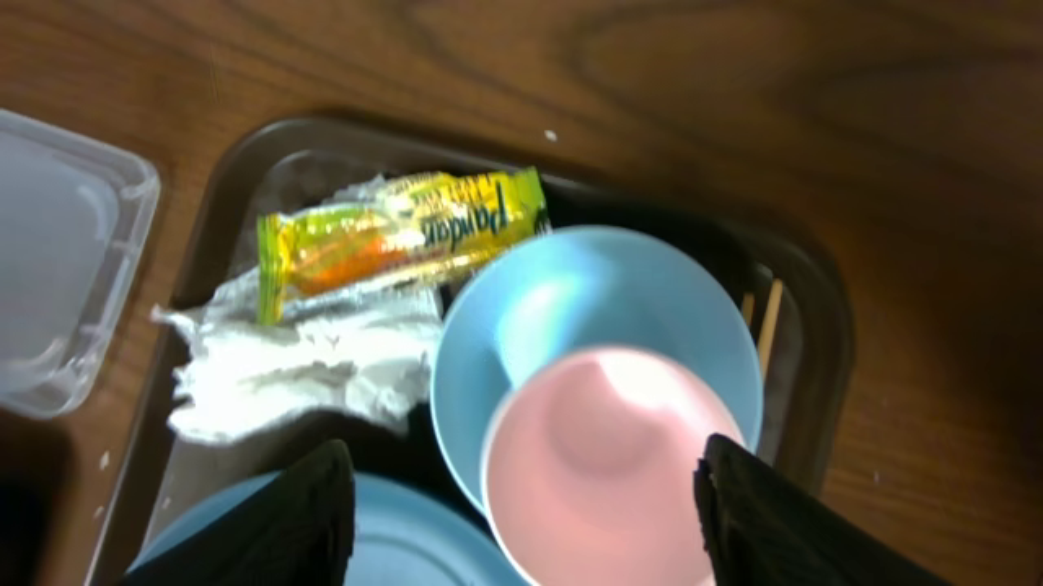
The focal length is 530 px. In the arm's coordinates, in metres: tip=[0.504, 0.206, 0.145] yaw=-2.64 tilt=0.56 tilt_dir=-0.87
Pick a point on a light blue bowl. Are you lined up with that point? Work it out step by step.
Light blue bowl: pixel (595, 285)
Spot straight below the gripper: (546, 428)
Error right in the picture ≈ 0.017 m
Error up in the picture ≈ 0.054 m
Picture right, in the arm's axes = (cos(yaw), sin(yaw)) = (cos(-2.64), sin(-2.64)) = (-0.877, -0.481)
Picture up, in the arm's axes = (-sin(yaw), cos(yaw)) = (0.481, -0.877)
Move = error right · picture right + error up · picture up = 0.017 · (-0.877, -0.481) + 0.054 · (0.481, -0.877) = (0.011, -0.056) m
Goal = tip + move = (0.504, 0.206) + (0.011, -0.056) = (0.515, 0.150) m
Length of the move = √(0.011² + (-0.056)²) = 0.057 m
Lined up (within 0.02 m)? 0.057 ≥ 0.02, so no
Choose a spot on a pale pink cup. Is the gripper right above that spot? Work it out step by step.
Pale pink cup: pixel (574, 520)
Spot straight below the gripper: (546, 428)
Error right in the picture ≈ 0.009 m
Error up in the picture ≈ -0.030 m
Picture right, in the arm's axes = (cos(yaw), sin(yaw)) = (cos(-2.64), sin(-2.64)) = (-0.877, -0.481)
Picture up, in the arm's axes = (-sin(yaw), cos(yaw)) = (0.481, -0.877)
Move = error right · picture right + error up · picture up = 0.009 · (-0.877, -0.481) + (-0.030) · (0.481, -0.877) = (-0.022, 0.022) m
Goal = tip + move = (0.504, 0.206) + (-0.022, 0.022) = (0.482, 0.228) m
Length of the move = √((-0.022)² + 0.022²) = 0.031 m
Lined up (within 0.02 m)? 0.031 ≥ 0.02, so no
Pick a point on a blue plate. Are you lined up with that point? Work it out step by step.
Blue plate: pixel (421, 546)
Spot straight below the gripper: (546, 428)
Error right in the picture ≈ -0.062 m
Error up in the picture ≈ -0.063 m
Picture right, in the arm's axes = (cos(yaw), sin(yaw)) = (cos(-2.64), sin(-2.64)) = (-0.877, -0.481)
Picture up, in the arm's axes = (-sin(yaw), cos(yaw)) = (0.481, -0.877)
Move = error right · picture right + error up · picture up = -0.062 · (-0.877, -0.481) + (-0.063) · (0.481, -0.877) = (0.024, 0.085) m
Goal = tip + move = (0.504, 0.206) + (0.024, 0.085) = (0.528, 0.291) m
Length of the move = √(0.024² + 0.085²) = 0.088 m
Lined up (within 0.02 m)? 0.088 ≥ 0.02, so no
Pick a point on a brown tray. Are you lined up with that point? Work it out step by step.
Brown tray: pixel (310, 155)
Spot straight below the gripper: (546, 428)
Error right in the picture ≈ -0.123 m
Error up in the picture ≈ 0.122 m
Picture right, in the arm's axes = (cos(yaw), sin(yaw)) = (cos(-2.64), sin(-2.64)) = (-0.877, -0.481)
Picture up, in the arm's axes = (-sin(yaw), cos(yaw)) = (0.481, -0.877)
Move = error right · picture right + error up · picture up = -0.123 · (-0.877, -0.481) + 0.122 · (0.481, -0.877) = (0.167, -0.048) m
Goal = tip + move = (0.504, 0.206) + (0.167, -0.048) = (0.671, 0.158) m
Length of the move = √(0.167² + (-0.048)²) = 0.174 m
Lined up (within 0.02 m)? 0.174 ≥ 0.02, so no
